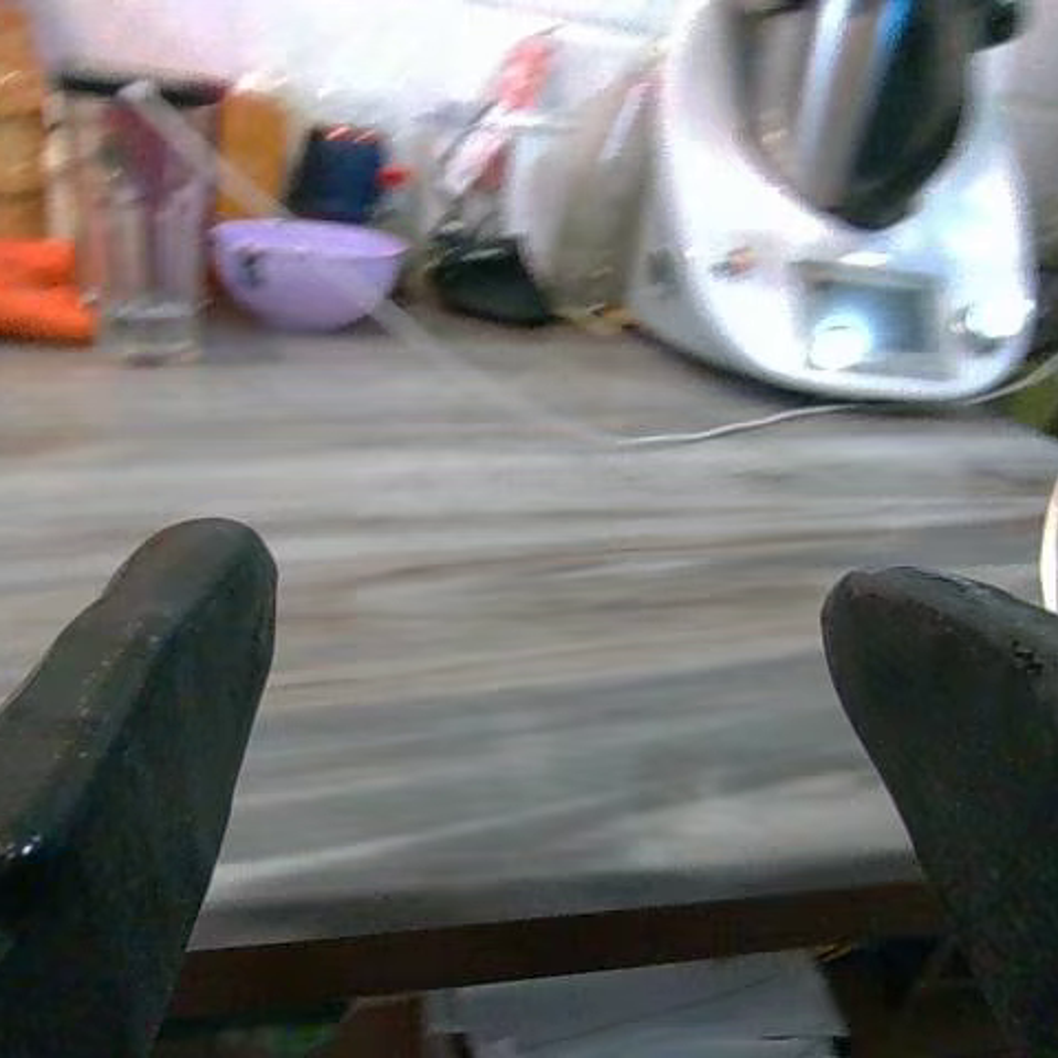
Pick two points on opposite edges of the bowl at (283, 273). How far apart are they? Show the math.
Actual size ≈ 12.2 cm
Opposite edges: (217, 270), (395, 280)
Size in the image = √((395 − 217)² + (280 − 270)²) = 178 px
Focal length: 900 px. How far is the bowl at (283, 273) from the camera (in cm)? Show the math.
Depth = focal length × actual size ÷ size in the image = 900 × 12.2 ÷ 178 = 61.7 cm
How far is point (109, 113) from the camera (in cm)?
44.4
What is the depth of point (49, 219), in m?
0.647
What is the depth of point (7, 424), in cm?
42.3
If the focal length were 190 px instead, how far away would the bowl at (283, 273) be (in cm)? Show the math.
Depth = focal length × actual size ÷ size in the image = 190 × 12.2 ÷ 178 = 13.0 cm
